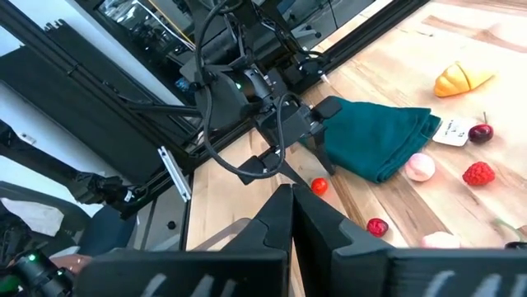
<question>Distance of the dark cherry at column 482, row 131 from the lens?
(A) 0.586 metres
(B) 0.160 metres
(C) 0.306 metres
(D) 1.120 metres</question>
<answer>(C) 0.306 metres</answer>
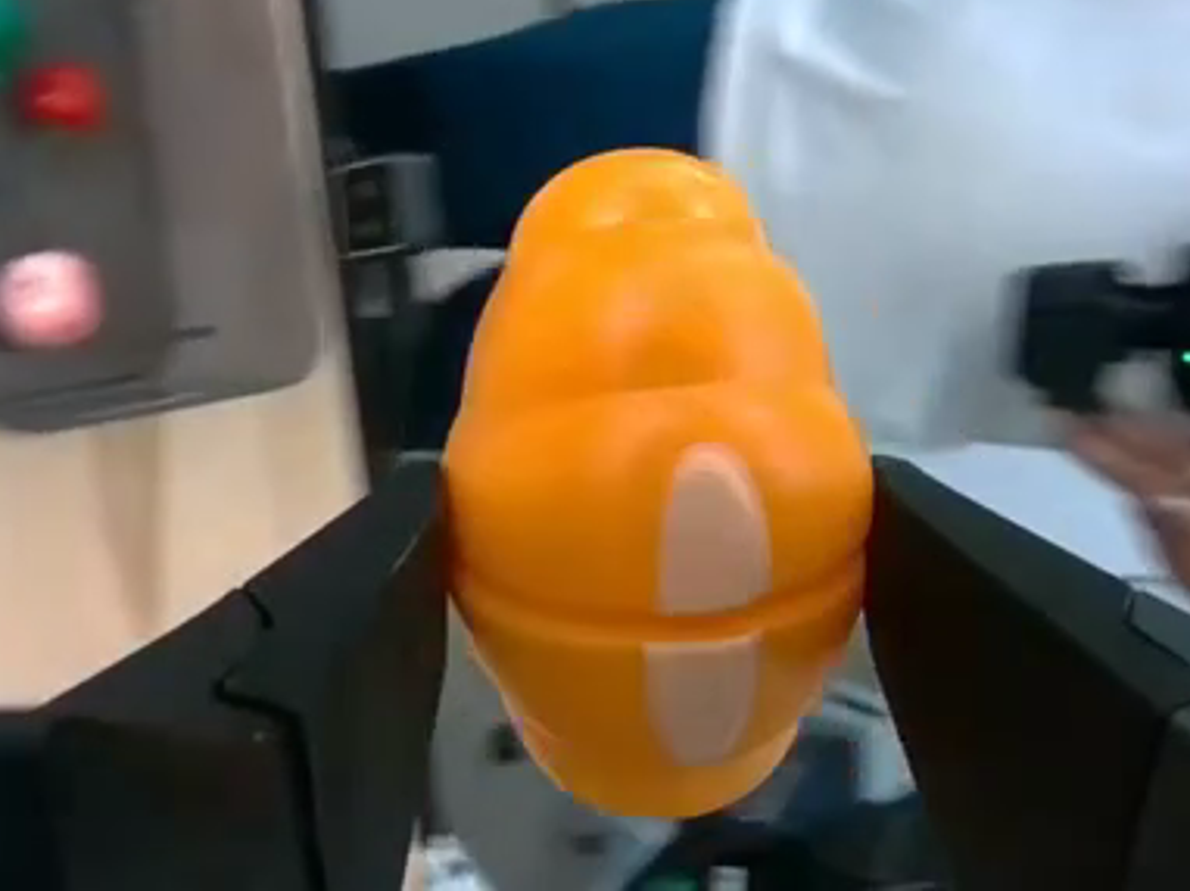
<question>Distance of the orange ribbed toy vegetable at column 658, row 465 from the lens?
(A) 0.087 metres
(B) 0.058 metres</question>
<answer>(A) 0.087 metres</answer>
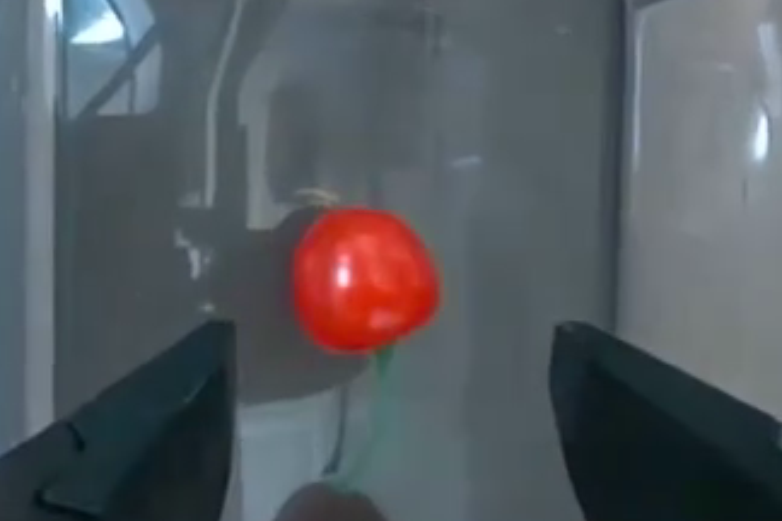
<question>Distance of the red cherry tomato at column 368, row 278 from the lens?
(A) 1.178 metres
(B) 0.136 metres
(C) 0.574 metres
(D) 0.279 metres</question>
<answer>(B) 0.136 metres</answer>
